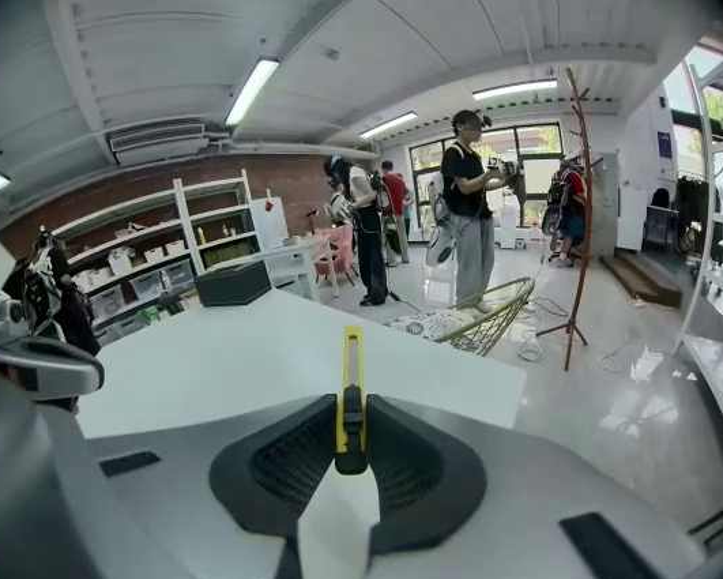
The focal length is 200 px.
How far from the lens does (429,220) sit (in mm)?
5141

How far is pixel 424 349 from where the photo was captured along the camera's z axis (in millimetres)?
242

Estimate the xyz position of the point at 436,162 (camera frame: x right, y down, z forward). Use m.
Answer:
(1.817, -3.071, 4.438)

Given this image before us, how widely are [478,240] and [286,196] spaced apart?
148.52 inches

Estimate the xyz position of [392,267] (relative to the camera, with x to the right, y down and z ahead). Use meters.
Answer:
(0.564, -0.394, 3.681)

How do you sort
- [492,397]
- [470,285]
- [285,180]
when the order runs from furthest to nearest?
1. [285,180]
2. [470,285]
3. [492,397]

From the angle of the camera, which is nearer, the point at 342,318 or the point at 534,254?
the point at 342,318

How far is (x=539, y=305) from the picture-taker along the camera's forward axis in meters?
1.650

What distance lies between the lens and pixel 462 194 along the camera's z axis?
1336 mm

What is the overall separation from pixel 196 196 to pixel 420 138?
492.5cm

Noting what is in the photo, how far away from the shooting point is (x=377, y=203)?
1805 mm

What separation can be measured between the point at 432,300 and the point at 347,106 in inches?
138.94

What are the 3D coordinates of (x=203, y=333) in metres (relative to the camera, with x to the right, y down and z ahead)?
(-0.348, 0.094, 0.381)

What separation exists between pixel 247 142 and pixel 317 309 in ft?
13.905

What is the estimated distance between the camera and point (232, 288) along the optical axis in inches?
19.40

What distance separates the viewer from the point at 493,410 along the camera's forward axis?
0.145 metres

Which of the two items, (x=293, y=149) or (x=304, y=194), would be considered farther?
(x=304, y=194)

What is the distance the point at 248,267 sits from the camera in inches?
20.22

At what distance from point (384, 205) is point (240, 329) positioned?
1730mm

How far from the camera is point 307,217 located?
4253mm

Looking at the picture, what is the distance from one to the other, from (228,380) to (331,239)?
2.906m

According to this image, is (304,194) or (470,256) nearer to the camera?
(470,256)

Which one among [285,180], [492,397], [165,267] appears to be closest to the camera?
[492,397]
